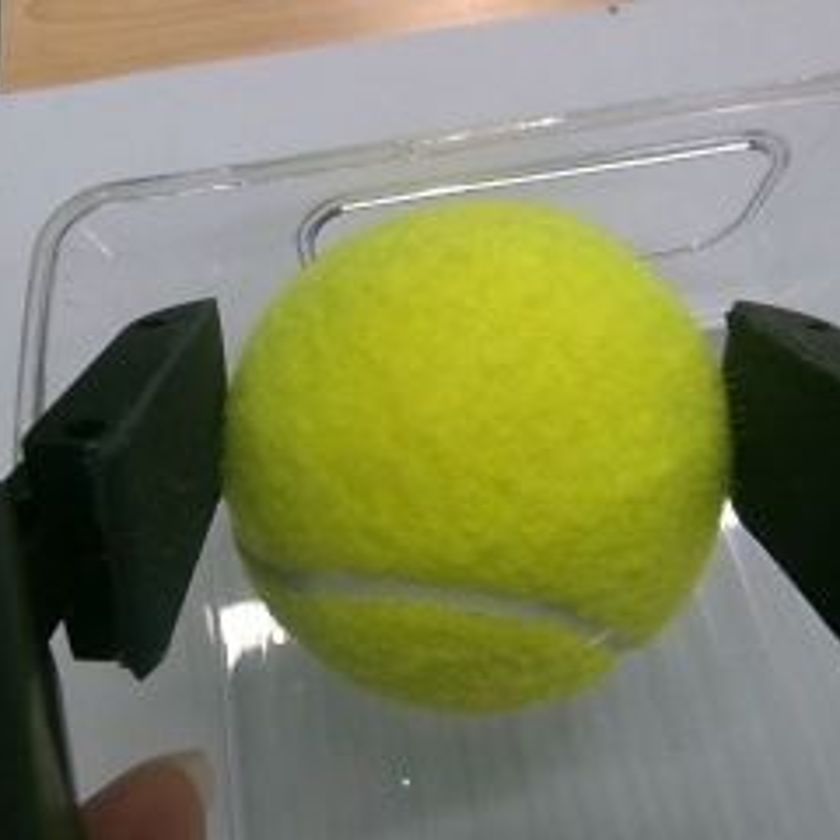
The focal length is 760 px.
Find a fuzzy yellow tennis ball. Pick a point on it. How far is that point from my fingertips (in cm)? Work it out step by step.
Where the fingertips would meet: at (456, 387), depth ≈ 10.8 cm
Fuzzy yellow tennis ball: at (477, 453), depth ≈ 6.8 cm
Ahead = object depth - fingertip depth = 6.8 - 10.8 = -4.0 cm
Right of the fingertips ≈ 0.0 cm
Down from the fingertips ≈ 0.8 cm
Straight-line distance = √(ahead² + right² + down²) = √((-4.0)² + 0.0² + 0.8²) = 4.1 cm
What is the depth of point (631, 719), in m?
0.147
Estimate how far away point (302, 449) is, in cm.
7.3
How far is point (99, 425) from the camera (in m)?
0.075
